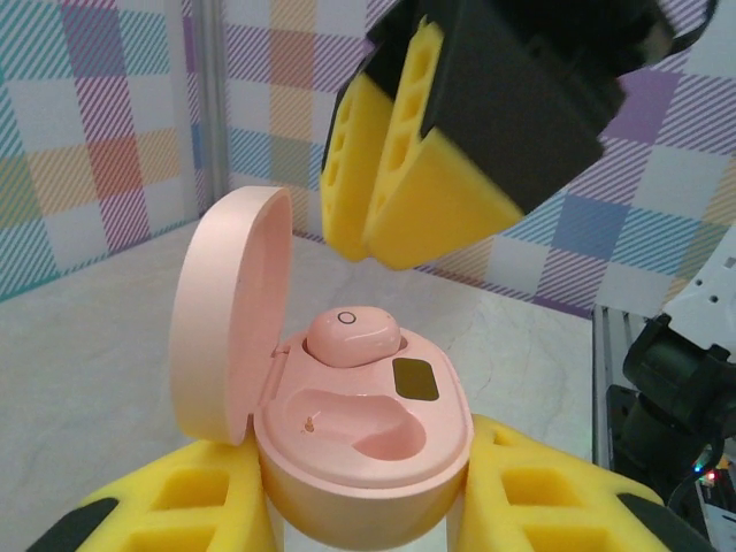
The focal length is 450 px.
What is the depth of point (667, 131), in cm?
58.9
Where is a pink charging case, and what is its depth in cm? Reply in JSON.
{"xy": [353, 405], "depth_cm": 8.2}
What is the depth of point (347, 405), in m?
0.08
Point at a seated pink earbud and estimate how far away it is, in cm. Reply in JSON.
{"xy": [349, 336], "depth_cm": 9.4}
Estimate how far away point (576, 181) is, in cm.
65.8
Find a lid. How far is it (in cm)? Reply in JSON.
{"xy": [234, 281], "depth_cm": 5.7}
